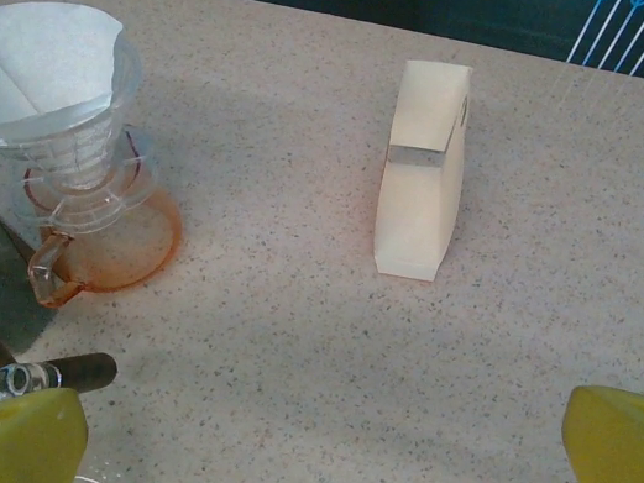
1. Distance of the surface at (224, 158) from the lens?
45.5 cm, roughly.
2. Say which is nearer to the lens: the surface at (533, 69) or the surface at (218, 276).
The surface at (218, 276) is closer.
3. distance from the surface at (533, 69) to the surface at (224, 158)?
Looks like 38.0 cm.
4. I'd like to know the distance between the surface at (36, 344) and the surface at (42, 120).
It comes to 18.6 cm.
